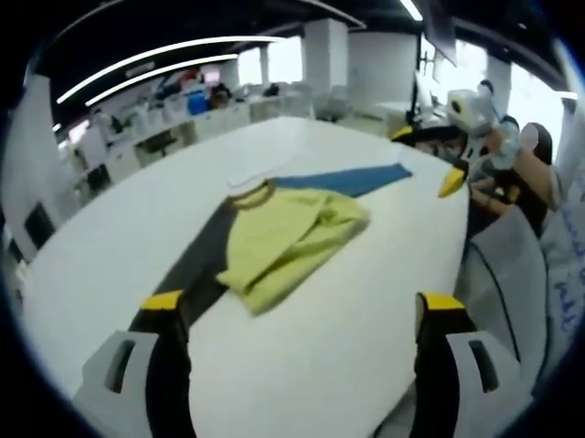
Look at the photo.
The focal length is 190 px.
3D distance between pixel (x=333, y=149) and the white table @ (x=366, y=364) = 27 inches.
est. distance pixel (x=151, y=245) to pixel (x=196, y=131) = 81 inches.
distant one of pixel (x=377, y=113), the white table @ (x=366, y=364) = Pixel (x=377, y=113).
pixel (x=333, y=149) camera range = 28 inches.
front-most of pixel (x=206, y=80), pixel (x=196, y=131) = Pixel (x=196, y=131).
